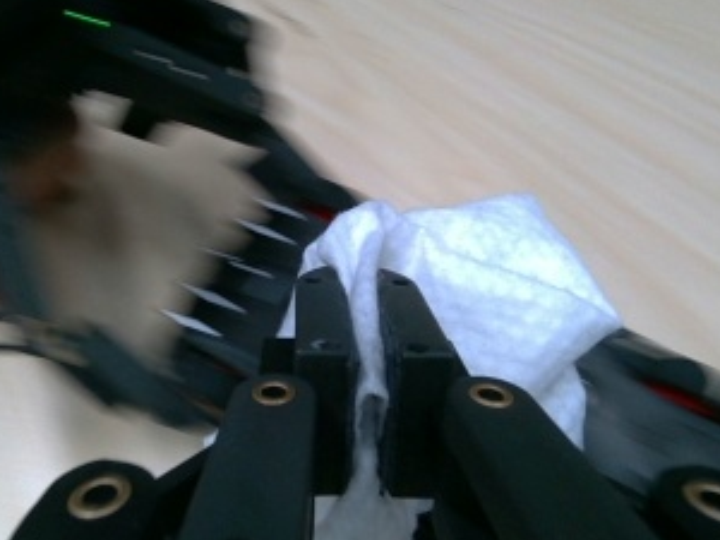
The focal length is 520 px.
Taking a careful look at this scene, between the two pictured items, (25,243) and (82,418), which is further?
(82,418)

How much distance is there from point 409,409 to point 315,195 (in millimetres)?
90

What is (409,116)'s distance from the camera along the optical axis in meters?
0.23

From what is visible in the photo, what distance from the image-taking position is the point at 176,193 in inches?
7.87

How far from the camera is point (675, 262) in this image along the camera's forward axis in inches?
7.35

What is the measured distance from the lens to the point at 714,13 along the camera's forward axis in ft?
0.97

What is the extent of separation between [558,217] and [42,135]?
17.0 centimetres

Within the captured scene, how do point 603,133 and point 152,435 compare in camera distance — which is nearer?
point 152,435

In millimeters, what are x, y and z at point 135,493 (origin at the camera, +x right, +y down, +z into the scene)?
(-24, 23, 52)

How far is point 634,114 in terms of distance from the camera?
238 millimetres

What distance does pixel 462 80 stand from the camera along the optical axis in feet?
0.83

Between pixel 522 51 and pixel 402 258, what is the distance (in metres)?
0.21

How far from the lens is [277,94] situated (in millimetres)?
243

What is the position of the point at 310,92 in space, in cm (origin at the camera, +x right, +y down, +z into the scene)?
(-2.4, -8.3, 24.4)

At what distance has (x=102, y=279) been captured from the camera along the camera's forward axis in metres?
0.17

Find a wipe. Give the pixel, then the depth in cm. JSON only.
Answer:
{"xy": [490, 282], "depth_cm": 9.4}

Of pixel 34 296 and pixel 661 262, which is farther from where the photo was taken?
pixel 661 262

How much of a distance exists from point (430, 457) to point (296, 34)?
257 millimetres
